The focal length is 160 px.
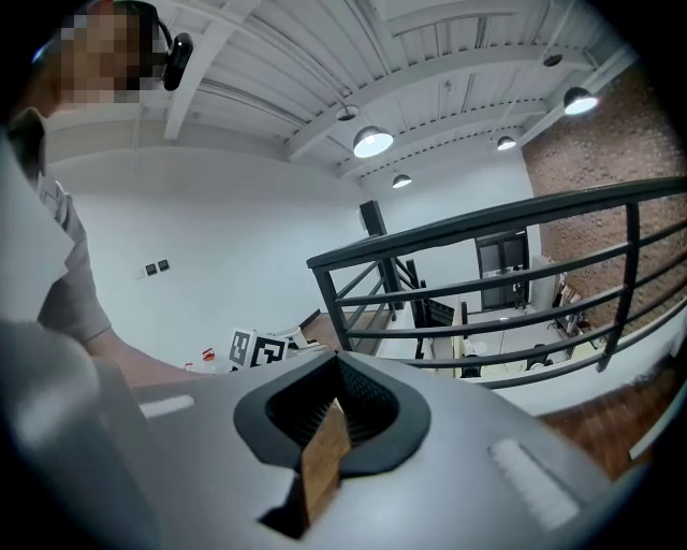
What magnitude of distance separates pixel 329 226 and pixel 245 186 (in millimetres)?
1804

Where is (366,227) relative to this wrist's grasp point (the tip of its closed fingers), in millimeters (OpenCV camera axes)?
(292, -505, 1535)

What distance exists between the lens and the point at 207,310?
4.439ft

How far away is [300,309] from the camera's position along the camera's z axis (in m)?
2.384

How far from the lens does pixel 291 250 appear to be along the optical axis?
239.6 centimetres

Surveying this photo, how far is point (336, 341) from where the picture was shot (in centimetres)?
180.8

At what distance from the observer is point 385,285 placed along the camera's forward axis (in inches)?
60.86

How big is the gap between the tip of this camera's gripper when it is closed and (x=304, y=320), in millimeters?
2486

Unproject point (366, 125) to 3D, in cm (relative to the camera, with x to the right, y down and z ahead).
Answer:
(53.5, -282.8, 251.1)

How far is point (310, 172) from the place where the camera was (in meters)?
2.990

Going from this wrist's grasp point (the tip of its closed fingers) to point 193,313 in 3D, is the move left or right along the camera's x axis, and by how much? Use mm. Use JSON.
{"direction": "left", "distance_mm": 1396}

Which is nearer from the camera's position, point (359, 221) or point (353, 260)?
point (353, 260)

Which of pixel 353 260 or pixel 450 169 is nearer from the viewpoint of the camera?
pixel 353 260

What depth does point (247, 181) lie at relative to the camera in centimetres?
185.0

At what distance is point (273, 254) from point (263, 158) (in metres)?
1.509

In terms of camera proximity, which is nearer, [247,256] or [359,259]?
[359,259]

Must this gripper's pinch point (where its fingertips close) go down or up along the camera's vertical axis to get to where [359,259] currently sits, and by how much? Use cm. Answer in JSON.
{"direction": "up", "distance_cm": 9.7}

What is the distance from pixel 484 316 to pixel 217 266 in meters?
7.801

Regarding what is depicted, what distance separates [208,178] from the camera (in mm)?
1420

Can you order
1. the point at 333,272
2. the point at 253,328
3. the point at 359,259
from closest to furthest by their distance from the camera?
the point at 359,259
the point at 253,328
the point at 333,272

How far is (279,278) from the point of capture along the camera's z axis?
85.18 inches

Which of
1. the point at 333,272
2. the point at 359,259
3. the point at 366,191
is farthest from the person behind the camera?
the point at 366,191

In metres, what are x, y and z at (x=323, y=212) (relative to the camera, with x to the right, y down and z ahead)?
(-0.314, -1.193, 3.192)

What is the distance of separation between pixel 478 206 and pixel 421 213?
6.094 ft

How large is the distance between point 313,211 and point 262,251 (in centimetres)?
140.8

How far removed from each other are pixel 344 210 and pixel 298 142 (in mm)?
1955

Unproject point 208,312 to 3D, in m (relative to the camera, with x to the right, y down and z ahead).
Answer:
(-1.315, 0.418, 1.359)
